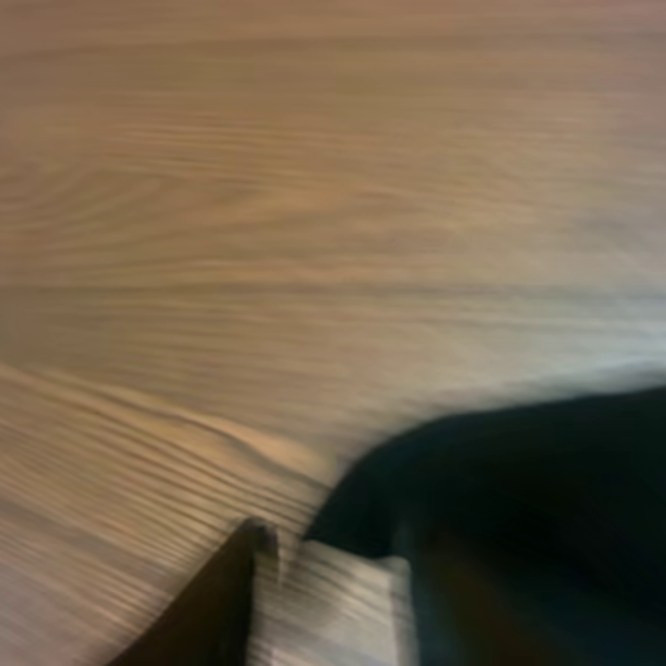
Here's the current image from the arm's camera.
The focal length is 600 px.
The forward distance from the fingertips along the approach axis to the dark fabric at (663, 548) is 0.082 metres.
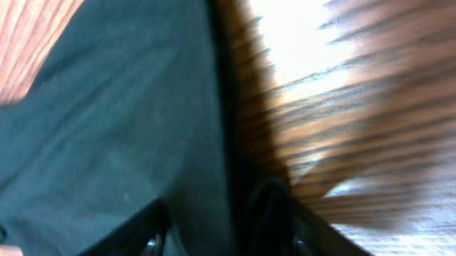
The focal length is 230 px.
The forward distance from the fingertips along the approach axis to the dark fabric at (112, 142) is 0.029 metres.
